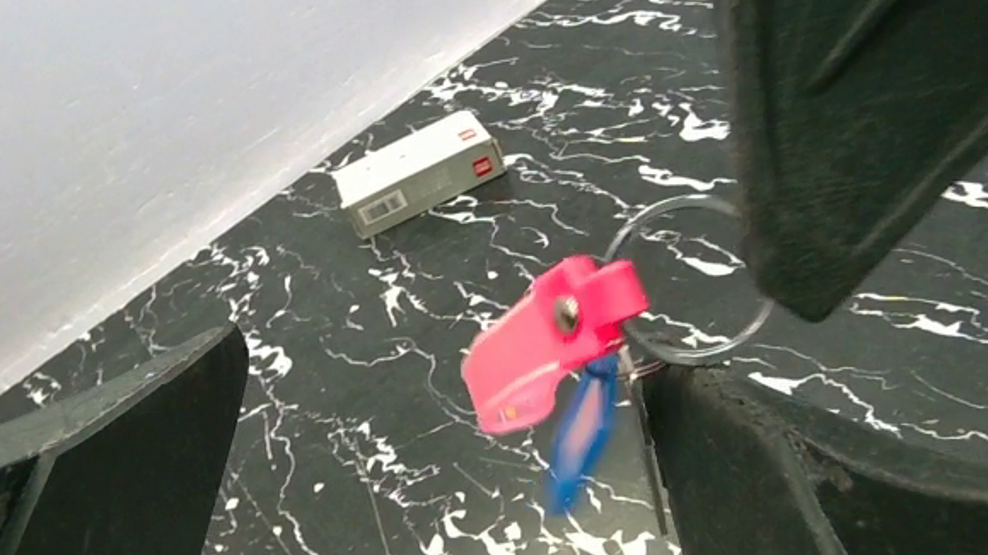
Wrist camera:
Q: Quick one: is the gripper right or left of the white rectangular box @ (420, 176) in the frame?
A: right
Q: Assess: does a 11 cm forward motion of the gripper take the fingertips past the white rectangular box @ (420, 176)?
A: no
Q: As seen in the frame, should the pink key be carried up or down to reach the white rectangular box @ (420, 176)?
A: up
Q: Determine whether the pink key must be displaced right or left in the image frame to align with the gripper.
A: left
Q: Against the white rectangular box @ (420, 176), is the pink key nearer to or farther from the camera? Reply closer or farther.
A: closer
